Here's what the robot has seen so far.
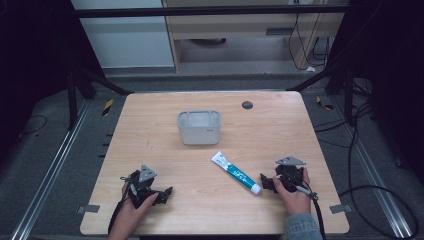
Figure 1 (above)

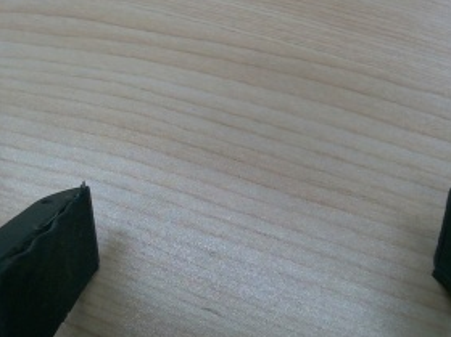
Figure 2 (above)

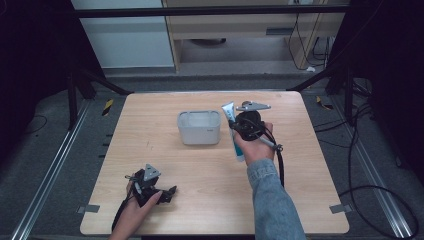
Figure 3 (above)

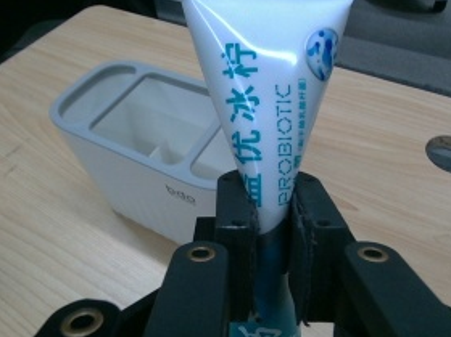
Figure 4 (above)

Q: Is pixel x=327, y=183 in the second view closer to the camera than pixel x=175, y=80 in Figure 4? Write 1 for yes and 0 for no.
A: 1
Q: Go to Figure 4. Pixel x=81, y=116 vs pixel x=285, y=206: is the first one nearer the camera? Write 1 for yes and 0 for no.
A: 0
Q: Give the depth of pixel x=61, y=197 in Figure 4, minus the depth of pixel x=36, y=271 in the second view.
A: 270 mm.
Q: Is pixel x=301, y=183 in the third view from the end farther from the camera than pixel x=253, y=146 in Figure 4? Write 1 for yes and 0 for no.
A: 1
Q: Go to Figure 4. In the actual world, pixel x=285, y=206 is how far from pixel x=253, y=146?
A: 19 mm.
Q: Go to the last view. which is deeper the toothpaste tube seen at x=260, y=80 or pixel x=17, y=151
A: Pixel x=17, y=151.
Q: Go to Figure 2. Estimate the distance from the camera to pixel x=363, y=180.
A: 108 mm.
